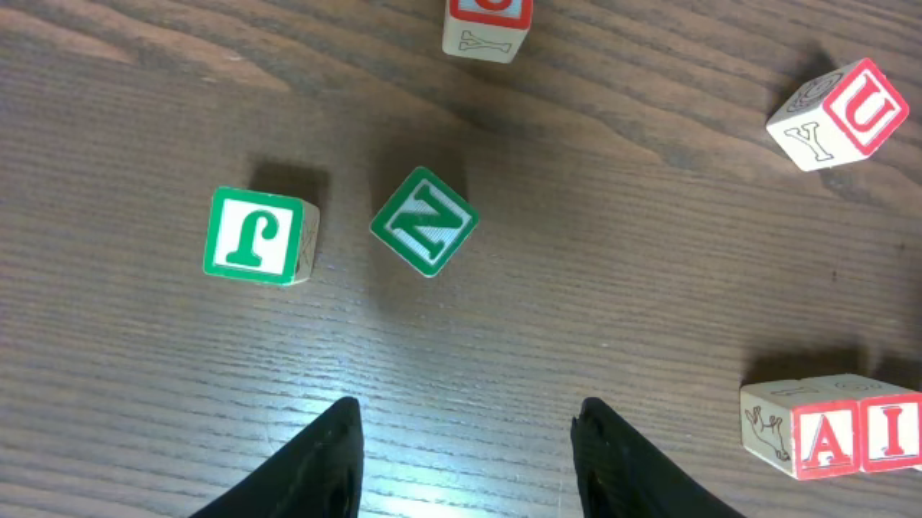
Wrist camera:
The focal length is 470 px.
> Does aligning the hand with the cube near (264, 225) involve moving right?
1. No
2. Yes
1. No
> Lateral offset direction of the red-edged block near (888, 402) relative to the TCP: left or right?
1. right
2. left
1. right
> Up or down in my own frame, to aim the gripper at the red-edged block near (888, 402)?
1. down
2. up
1. down
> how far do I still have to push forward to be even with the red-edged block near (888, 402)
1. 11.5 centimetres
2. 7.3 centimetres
2. 7.3 centimetres
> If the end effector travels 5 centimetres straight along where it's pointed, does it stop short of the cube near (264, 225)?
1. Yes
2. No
1. Yes
